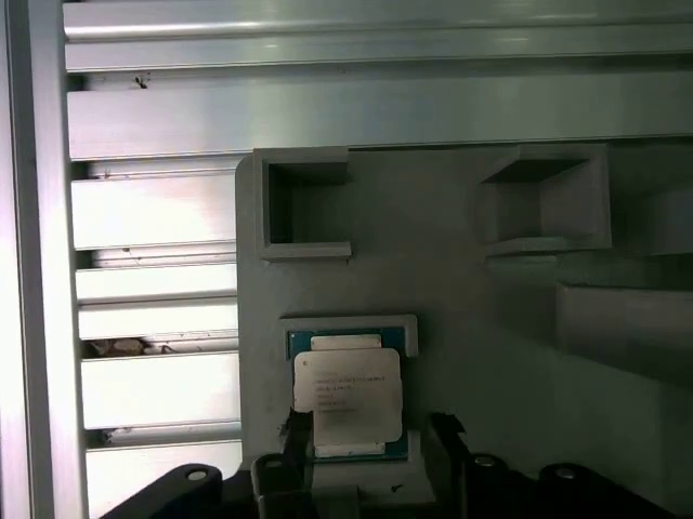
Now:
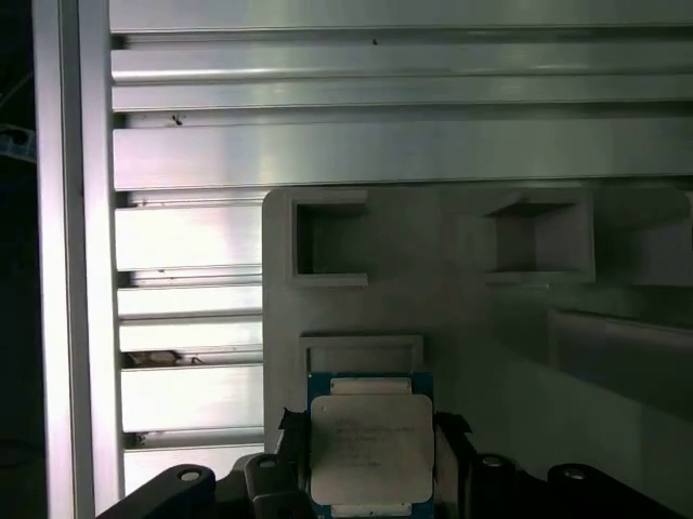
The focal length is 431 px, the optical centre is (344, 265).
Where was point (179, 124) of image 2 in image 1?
[143, 87]
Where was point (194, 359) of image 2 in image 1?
[164, 347]
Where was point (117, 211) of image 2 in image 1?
[73, 183]
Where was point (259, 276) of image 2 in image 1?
[235, 253]
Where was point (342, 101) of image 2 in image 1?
[324, 57]
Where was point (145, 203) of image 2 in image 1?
[108, 176]
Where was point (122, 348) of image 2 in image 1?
[83, 336]
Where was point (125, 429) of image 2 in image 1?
[87, 427]
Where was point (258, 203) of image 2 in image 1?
[232, 172]
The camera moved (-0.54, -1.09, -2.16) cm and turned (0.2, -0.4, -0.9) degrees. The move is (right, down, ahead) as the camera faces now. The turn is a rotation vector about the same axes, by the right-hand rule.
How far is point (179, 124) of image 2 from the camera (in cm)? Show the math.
Match in image 1: (143, 87)
Lens distortion: small
With the camera's turn undone = (143, 87) rotated by (-0.2, 0.4, 0.9) degrees = (150, 86)
Disparity in y = 86 - 124 = -38 px
Pixels from centre = 86 - 265 = -179 px
Depth = (focal length * move down - pixels from centre * move ahead) / disparity = (431 * (-1.09) - (-179) * (-2.16)) / (-38) = (-469.79 - 386.64) / (-38) = -856.43 / (-38) = 22.5 cm
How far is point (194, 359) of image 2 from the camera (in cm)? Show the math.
Match in image 1: (164, 347)
Lens distortion: small
With the camera's turn undone = (164, 347) rotated by (-0.2, 0.4, 0.9) degrees = (166, 346)
Disparity in x = 166 - 194 = -28 px
Pixels from centre = 166 - 344 = -178 px
Depth = (focal length * move right - pixels from centre * move ahead) / disparity = (431 * (-0.54) - (-178) * (-2.16)) / (-28) = (-232.74 - 384.48) / (-28) = -617.22 / (-28) = 22.0 cm
